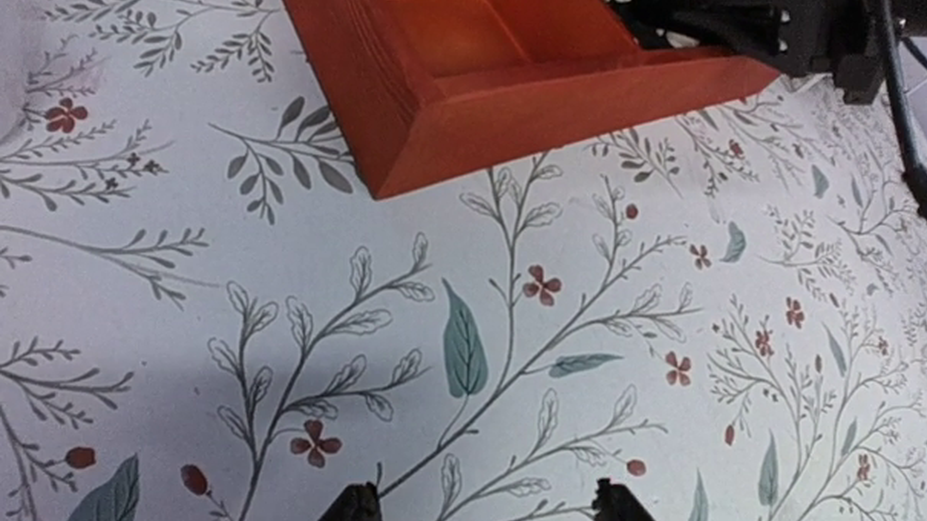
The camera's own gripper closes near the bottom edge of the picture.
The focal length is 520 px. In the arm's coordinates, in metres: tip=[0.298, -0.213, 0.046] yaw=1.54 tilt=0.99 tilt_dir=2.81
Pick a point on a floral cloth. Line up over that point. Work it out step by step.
Floral cloth: at (702, 308)
Spot straight below the gripper: (424, 503)
Error right in the image ≈ 0.112 m
Error up in the image ≈ 0.069 m
Image right, in the arm's axes = (cos(yaw), sin(yaw)) = (cos(1.54), sin(1.54)) = (0.031, 1.000)
Image up, in the arm's axes = (-sin(yaw), cos(yaw)) = (-1.000, 0.031)
Move = error right × image right + error up × image up = 0.112 × (0.031, 1.000) + 0.069 × (-1.000, 0.031) = (-0.066, 0.114) m
Goal = tip + move = (0.298, -0.213) + (-0.066, 0.114) = (0.232, -0.099) m
Distance to move = √((-0.066)² + 0.114²) = 0.132 m
Lined up to begin with (within 0.02 m)? 0.132 ≥ 0.02, so no
